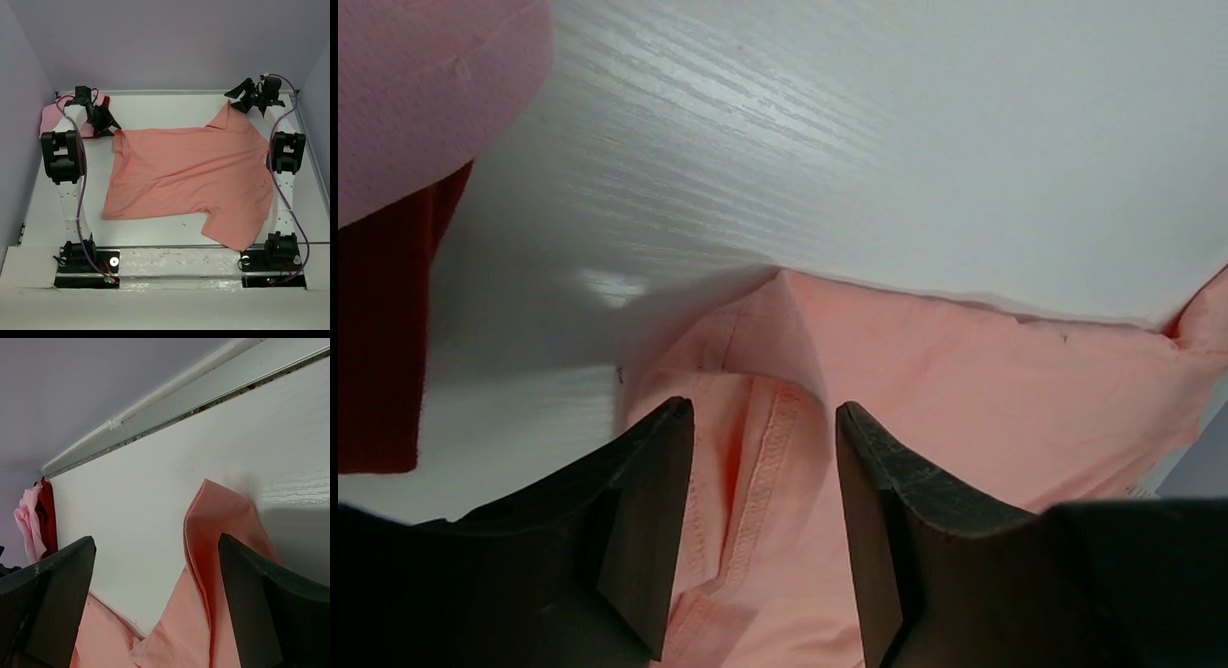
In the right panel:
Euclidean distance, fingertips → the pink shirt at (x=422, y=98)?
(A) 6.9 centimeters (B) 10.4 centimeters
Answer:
(B) 10.4 centimeters
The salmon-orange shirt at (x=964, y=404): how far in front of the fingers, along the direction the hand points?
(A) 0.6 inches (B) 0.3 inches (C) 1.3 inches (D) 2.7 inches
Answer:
(D) 2.7 inches
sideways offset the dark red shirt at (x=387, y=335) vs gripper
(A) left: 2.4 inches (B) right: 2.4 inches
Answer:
(A) left: 2.4 inches
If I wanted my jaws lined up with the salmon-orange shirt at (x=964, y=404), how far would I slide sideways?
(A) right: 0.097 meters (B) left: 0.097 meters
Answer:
(A) right: 0.097 meters
